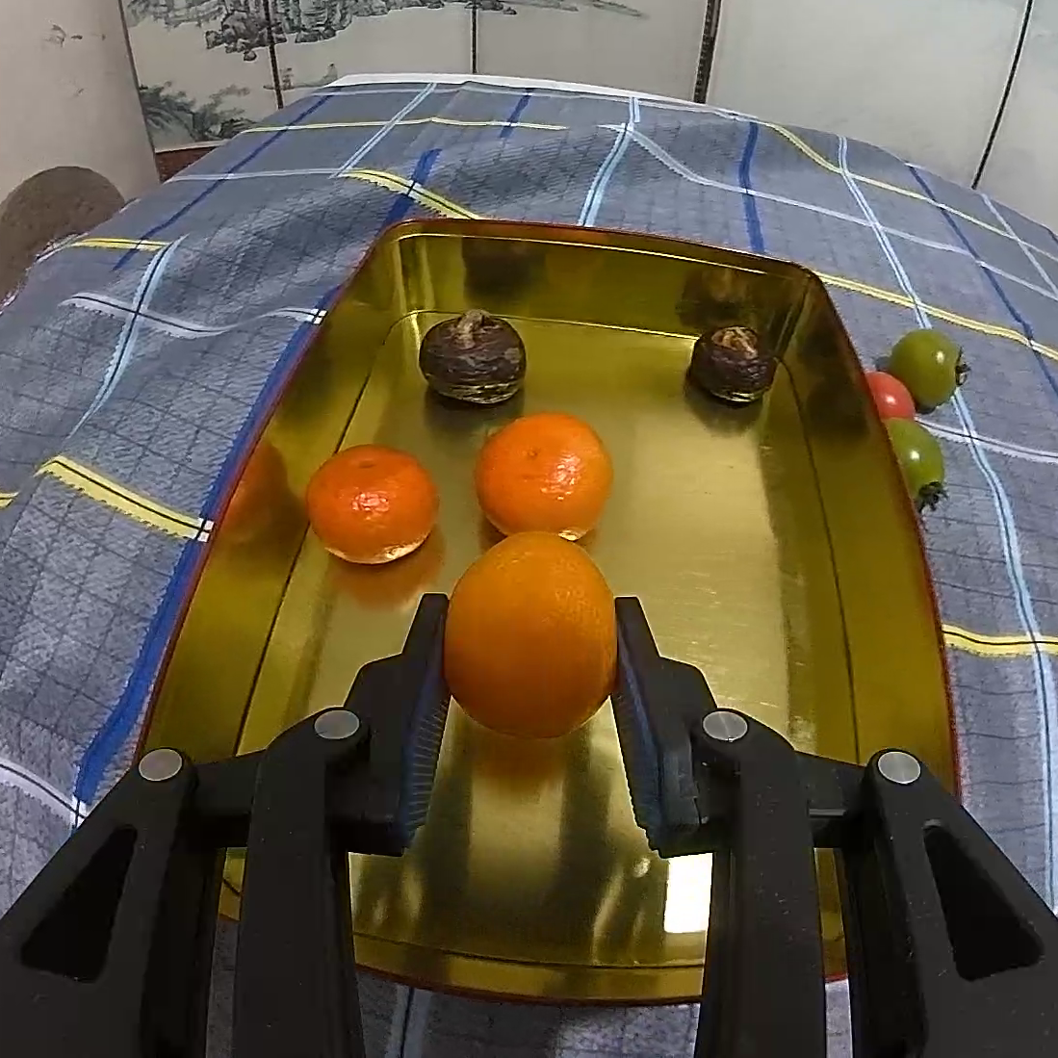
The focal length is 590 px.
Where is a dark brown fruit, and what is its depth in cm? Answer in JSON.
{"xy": [468, 356], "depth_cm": 20.3}
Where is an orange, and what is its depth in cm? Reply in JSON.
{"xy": [532, 612], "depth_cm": 9.9}
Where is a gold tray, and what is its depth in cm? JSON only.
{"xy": [762, 534], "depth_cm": 18.9}
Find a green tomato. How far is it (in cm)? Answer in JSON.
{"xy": [928, 365], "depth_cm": 21.6}
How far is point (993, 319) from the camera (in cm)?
29.4
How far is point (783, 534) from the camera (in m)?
0.19
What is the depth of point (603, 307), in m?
0.24
